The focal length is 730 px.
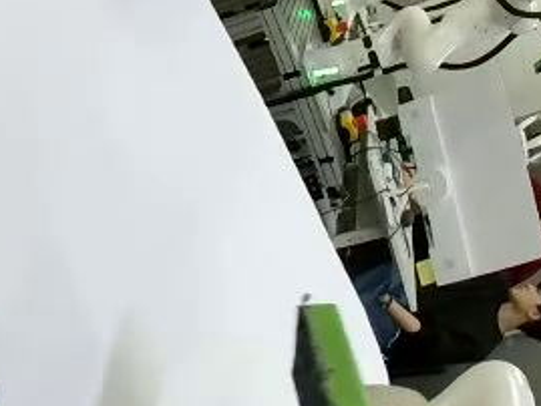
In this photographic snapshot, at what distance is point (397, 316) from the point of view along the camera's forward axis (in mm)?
2756

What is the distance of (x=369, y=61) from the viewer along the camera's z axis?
2133 millimetres

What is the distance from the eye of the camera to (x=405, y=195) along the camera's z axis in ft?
8.09

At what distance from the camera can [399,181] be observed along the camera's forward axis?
8.139 feet

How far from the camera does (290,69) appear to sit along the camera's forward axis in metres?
2.07

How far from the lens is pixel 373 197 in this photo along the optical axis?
96.83 inches

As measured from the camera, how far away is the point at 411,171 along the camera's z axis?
245.0 cm

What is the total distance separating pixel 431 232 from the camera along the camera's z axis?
2.37 m
